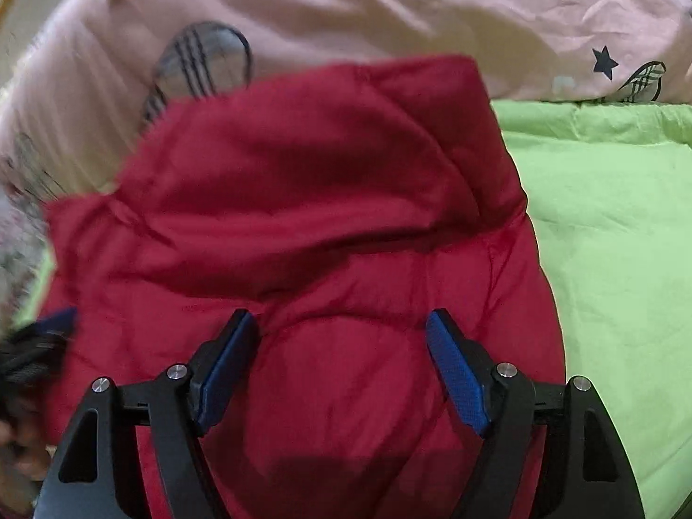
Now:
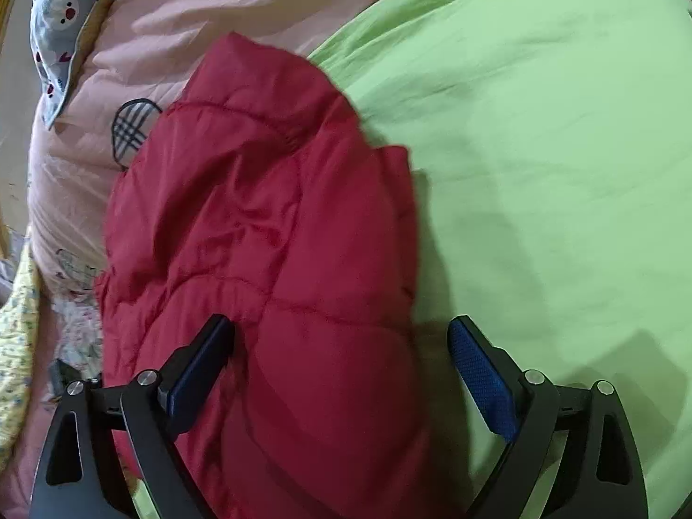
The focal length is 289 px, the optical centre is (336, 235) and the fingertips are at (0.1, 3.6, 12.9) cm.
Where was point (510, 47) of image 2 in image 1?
[596, 212]
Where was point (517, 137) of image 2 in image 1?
[590, 287]
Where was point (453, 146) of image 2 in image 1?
[549, 273]
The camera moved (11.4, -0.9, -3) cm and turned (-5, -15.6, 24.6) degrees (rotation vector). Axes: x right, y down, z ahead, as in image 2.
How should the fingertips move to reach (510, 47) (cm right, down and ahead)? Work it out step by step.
In image 1: (596, 212)
Lens distortion: too large to triangulate
Depth ≈ 13.0 cm
Right of the camera ≈ 11.1 cm
Down from the camera ≈ -12.0 cm
Offset = (right, down, depth) − fingertips = (11.1, -12.0, 13.0) − (0.1, 3.6, 12.9) = (11.0, -15.6, 0.1) cm
Would the fingertips close on that exact spot? no
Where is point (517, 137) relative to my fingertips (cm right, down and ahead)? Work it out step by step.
In image 1: (590, 287)
Lens distortion: too large to triangulate
Depth ≈ 11.6 cm
Right of the camera ≈ 8.9 cm
Down from the camera ≈ -4.8 cm
Offset = (right, down, depth) − fingertips = (8.9, -4.8, 11.6) − (0.1, 3.6, 12.9) = (8.8, -8.4, -1.3) cm
Would the fingertips close on that exact spot? no
